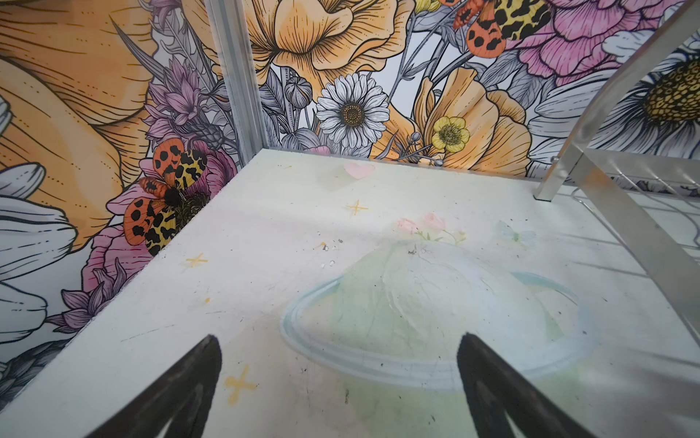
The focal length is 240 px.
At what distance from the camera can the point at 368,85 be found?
15.77 inches

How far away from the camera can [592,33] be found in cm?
30.3

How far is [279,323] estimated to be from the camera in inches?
8.47

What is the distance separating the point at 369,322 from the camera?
0.22 metres

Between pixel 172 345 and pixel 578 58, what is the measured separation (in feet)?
1.79

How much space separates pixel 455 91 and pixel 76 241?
49.4 centimetres

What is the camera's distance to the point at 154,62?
0.944 feet

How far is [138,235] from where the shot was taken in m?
0.30

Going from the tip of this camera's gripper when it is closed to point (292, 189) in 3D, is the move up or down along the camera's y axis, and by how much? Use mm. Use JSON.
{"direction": "up", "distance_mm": 81}

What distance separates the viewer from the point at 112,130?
0.836 ft

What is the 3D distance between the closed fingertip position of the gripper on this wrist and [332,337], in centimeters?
12.2

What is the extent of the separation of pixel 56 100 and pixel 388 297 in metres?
0.33

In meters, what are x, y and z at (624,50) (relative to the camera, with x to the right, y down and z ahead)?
(0.353, -0.186, 0.304)

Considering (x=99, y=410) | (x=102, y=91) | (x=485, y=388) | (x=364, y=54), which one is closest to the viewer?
(x=485, y=388)

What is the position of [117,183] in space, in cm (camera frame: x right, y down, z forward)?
(-24.4, -2.8, 26.8)

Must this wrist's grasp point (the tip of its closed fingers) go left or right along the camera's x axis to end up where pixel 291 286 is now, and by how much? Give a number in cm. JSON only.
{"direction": "left", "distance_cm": 4.8}

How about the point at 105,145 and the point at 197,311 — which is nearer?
the point at 197,311

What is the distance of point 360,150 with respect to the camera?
1.541ft

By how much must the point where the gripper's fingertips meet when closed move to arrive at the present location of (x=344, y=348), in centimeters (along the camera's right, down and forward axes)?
(0.3, 5.4, 10.6)

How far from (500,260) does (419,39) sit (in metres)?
0.30

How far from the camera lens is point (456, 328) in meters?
0.21

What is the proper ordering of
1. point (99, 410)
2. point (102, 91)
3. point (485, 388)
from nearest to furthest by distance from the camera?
point (485, 388), point (99, 410), point (102, 91)

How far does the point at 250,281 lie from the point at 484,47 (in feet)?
1.34

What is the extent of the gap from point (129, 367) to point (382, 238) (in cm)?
24.9

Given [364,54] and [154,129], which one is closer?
[154,129]

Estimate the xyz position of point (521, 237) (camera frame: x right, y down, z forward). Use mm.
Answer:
(215, 30, 292)

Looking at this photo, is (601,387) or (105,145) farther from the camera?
(105,145)
